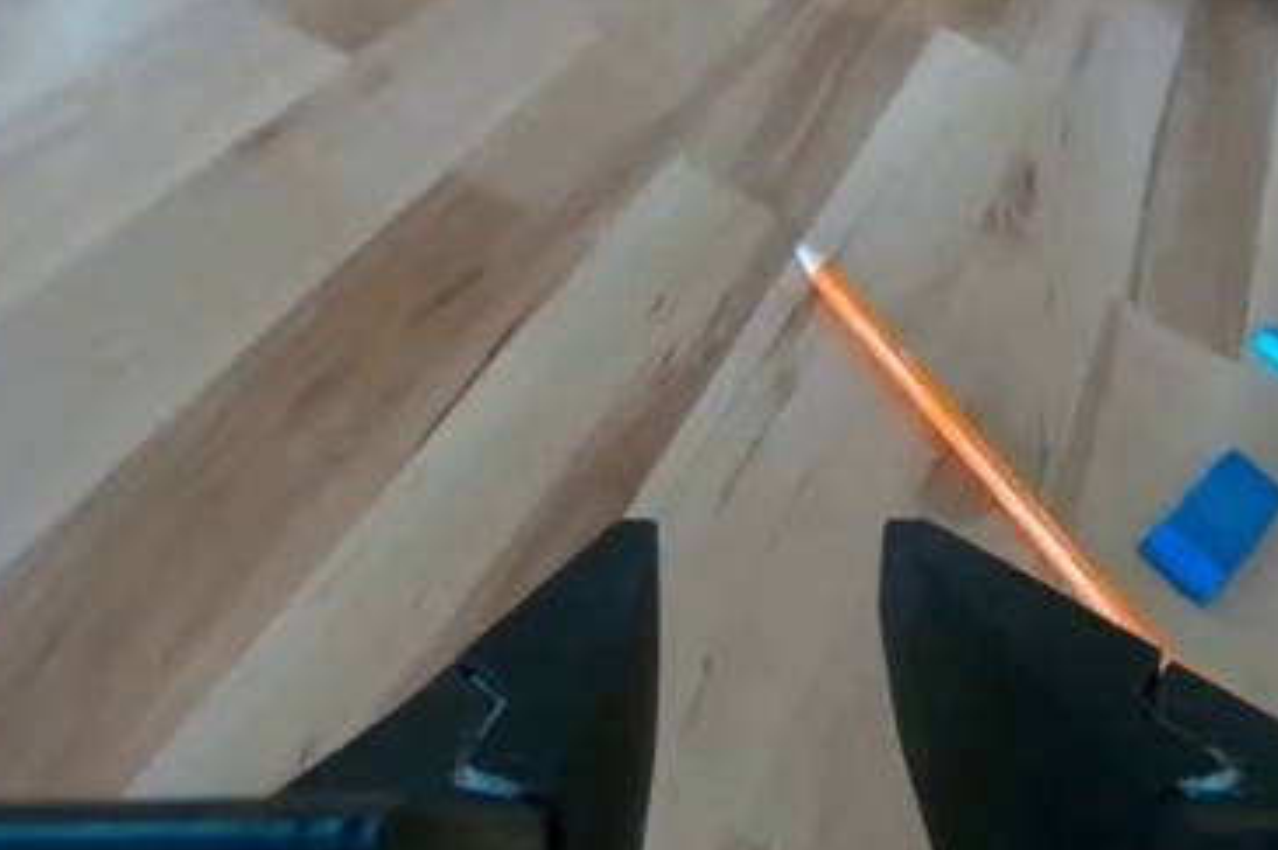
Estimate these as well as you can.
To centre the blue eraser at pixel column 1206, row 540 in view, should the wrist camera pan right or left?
right

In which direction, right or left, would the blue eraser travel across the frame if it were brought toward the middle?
left

